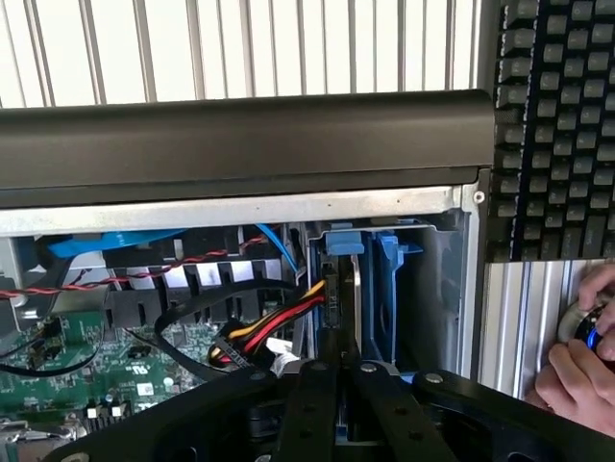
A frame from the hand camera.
(1) Let me know the depth of pixel [377, 76]. (Unit: inches) Leave out the unit.
Solution: 12
(2) Let me know the depth of pixel [346, 141]. (Unit: inches) Leave out the unit.
Solution: 6
(3) Let me know the depth of pixel [473, 308]. (Unit: inches) Leave out the unit.
Solution: 7
